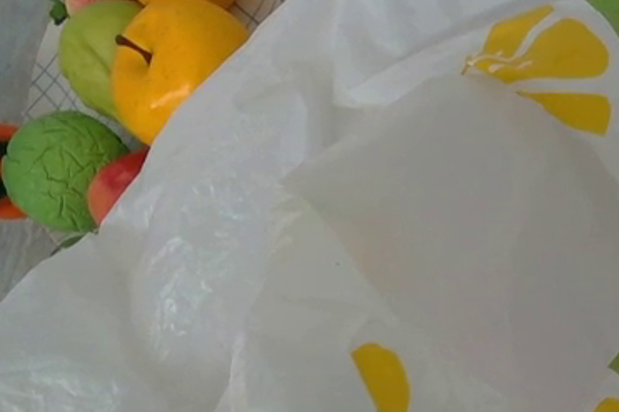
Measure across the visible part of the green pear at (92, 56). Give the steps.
Real size ≈ 5.7 cm
Edges: (83, 101), (105, 0)
Size in the image = √((105 − 83)² + (101 − 0)²) = 103 px
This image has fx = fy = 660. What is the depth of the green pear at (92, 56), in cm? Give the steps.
Depth = focal length × real size ÷ size in the image = 660 × 5.7 ÷ 103 = 36.5 cm
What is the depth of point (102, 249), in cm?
24.8
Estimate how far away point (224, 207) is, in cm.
22.5
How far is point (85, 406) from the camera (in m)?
0.212
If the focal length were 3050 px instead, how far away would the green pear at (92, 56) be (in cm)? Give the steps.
Depth = focal length × real size ÷ size in the image = 3050 × 5.7 ÷ 103 = 168.8 cm
